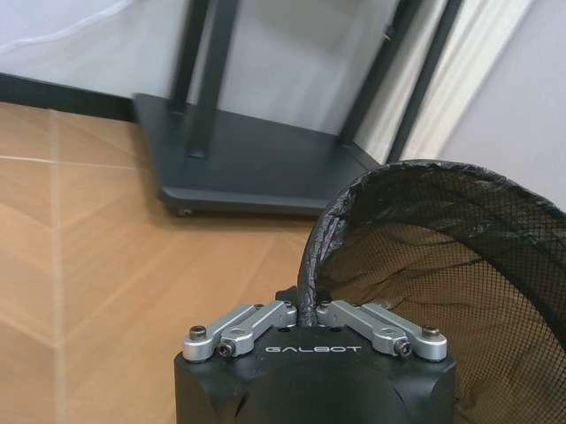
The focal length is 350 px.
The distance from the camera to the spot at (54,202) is 54.8cm.
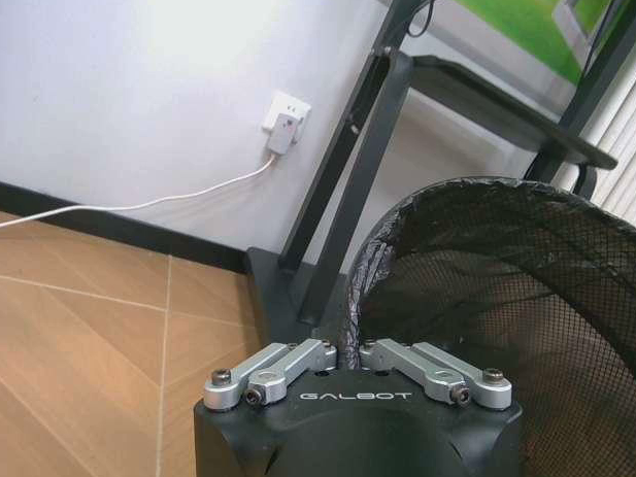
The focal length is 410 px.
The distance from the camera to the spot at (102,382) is 53.2cm.
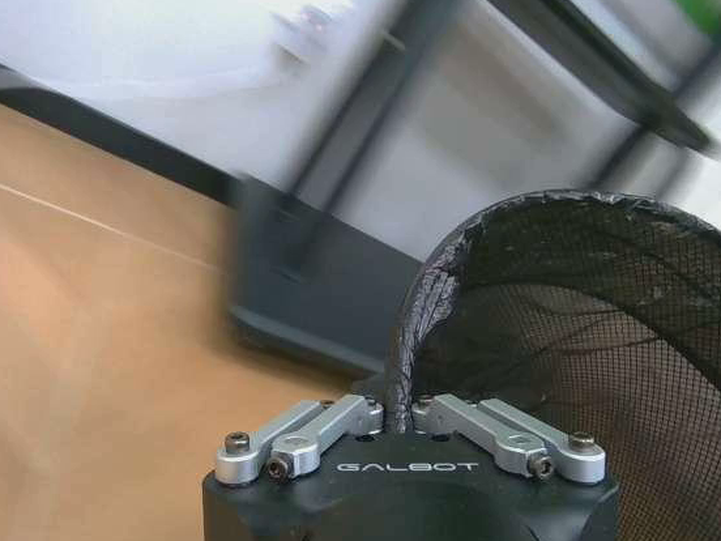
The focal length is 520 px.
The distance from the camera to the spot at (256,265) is 71.7cm.
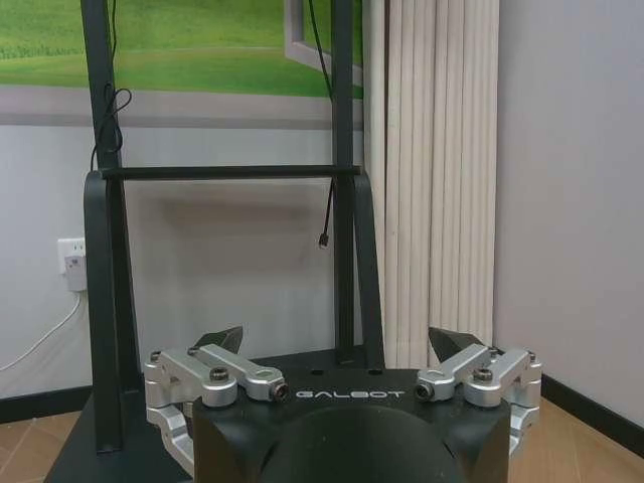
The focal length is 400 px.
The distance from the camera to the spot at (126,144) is 92.5cm.
